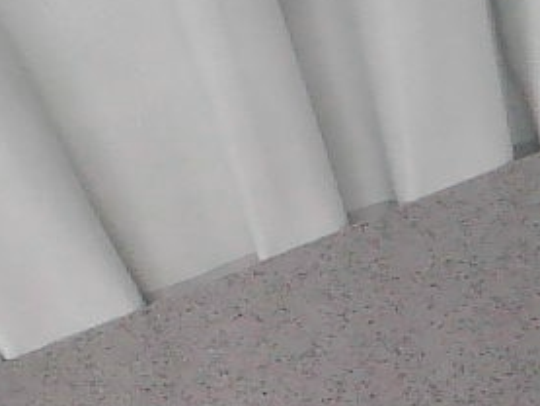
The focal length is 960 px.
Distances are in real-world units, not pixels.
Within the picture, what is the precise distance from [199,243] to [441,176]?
0.593 ft

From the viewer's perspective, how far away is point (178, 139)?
625mm

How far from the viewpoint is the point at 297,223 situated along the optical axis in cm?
67.6

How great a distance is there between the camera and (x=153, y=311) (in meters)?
0.675

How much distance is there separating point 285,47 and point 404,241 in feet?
0.559

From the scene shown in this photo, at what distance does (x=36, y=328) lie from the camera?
66.2cm

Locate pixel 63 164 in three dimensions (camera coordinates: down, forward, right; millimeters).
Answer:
(-24, 605, -130)

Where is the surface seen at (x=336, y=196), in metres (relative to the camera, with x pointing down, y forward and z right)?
(-0.005, 0.679, 0.047)

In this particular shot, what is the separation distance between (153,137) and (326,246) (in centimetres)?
15.0

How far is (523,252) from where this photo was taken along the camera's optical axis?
0.642 metres

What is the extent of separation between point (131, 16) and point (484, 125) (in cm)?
26.5

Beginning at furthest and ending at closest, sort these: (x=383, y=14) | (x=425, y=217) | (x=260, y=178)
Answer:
(x=425, y=217), (x=260, y=178), (x=383, y=14)

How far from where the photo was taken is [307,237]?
688mm

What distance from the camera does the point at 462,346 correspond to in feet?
1.962

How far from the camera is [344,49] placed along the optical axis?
0.625 metres

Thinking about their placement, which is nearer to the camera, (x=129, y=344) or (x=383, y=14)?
(x=383, y=14)

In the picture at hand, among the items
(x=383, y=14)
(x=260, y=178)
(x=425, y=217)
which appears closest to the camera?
(x=383, y=14)

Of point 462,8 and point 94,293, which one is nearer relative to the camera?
point 462,8

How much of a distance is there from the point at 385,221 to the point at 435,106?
92mm

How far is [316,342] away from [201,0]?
231mm

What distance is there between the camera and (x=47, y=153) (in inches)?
23.18

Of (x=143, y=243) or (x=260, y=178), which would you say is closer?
(x=260, y=178)

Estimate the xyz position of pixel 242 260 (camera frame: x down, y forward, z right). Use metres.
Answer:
(0.042, 0.694, -0.020)
